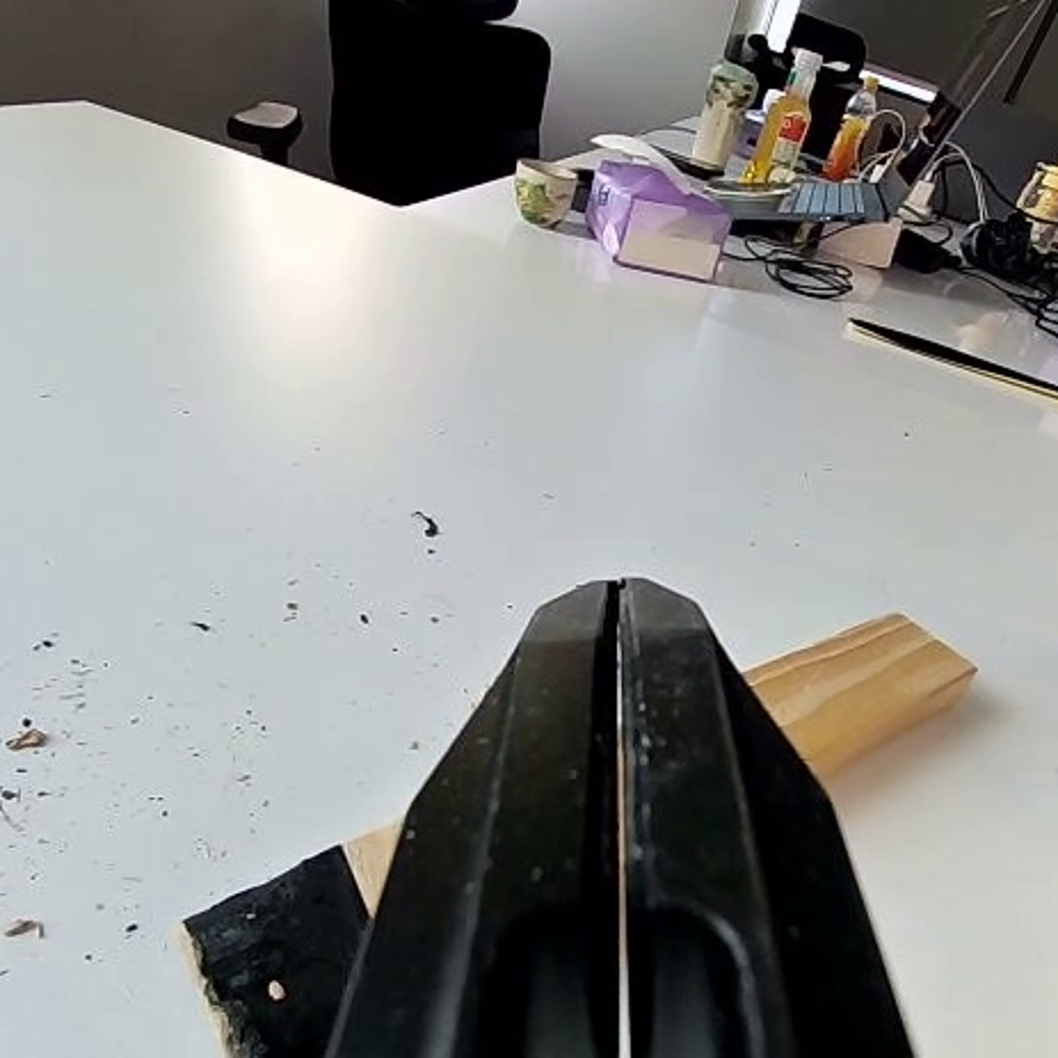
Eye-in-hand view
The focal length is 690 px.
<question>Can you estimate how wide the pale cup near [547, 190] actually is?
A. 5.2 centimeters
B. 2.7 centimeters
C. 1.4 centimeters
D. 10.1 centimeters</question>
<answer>A</answer>
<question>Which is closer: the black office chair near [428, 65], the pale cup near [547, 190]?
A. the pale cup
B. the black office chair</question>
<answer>A</answer>
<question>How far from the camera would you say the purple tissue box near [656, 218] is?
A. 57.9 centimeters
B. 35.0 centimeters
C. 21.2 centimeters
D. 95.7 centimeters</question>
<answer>A</answer>
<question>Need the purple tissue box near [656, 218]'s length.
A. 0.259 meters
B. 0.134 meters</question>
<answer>B</answer>
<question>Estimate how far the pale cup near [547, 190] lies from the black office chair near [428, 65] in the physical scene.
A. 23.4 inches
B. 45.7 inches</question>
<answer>B</answer>
